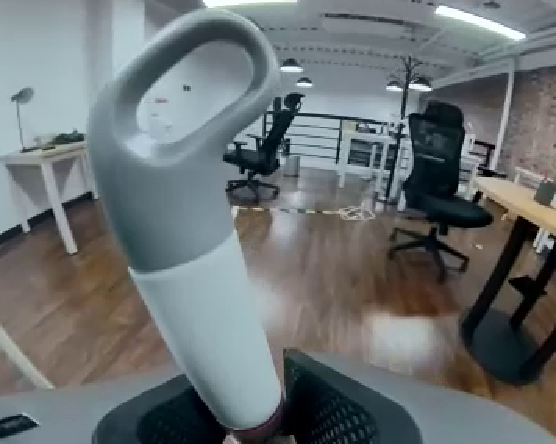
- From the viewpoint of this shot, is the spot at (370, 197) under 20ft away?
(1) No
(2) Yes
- 2
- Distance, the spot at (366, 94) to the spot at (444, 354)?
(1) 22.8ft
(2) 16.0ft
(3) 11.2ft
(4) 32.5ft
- 1
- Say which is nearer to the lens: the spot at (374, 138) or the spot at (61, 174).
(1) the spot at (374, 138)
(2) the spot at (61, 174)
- 2
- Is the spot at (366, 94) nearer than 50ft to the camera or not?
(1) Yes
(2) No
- 1
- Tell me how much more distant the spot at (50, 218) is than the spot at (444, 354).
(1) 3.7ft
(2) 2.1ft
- 1
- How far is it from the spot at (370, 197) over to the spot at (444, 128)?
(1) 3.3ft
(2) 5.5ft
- 2
